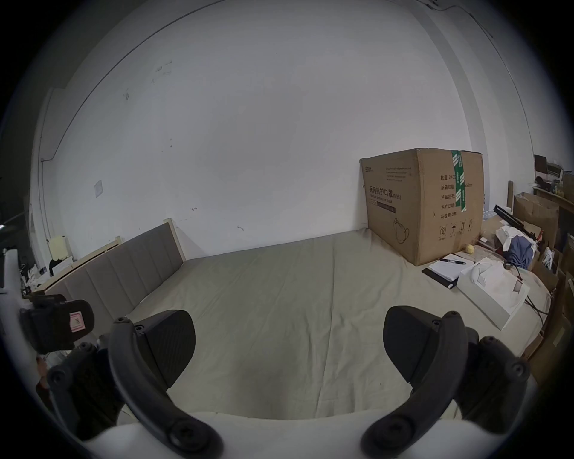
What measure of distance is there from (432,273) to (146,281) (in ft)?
4.934

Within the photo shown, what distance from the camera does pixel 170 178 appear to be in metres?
1.091

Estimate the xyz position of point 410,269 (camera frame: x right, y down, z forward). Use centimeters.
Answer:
(52.3, 17.0, 58.2)

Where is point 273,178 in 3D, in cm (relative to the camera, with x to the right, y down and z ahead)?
(-8.5, -34.1, 109.3)

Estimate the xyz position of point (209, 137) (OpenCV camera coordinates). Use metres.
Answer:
(-0.542, -0.651, 1.007)

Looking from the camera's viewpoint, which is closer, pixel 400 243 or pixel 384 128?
pixel 400 243

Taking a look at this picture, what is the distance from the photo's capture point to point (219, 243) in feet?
4.069

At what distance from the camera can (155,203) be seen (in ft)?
3.765

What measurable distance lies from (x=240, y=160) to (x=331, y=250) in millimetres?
816

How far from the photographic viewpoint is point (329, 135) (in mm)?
997

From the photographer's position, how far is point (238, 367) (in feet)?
1.150

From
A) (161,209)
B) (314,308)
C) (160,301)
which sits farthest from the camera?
(161,209)

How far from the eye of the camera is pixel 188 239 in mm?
1238

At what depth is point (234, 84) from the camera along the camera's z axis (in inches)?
34.76

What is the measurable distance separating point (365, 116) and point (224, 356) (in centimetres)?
147.4

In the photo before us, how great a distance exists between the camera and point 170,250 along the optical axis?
1.108m

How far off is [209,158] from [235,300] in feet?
3.116

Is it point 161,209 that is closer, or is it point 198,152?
point 198,152

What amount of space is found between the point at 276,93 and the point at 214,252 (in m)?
1.260

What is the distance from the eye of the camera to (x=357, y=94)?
0.882 m

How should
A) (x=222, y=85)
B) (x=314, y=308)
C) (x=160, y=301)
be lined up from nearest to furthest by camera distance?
(x=314, y=308), (x=160, y=301), (x=222, y=85)

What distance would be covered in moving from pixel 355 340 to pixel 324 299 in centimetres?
20.9

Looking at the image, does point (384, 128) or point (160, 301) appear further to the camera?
point (384, 128)
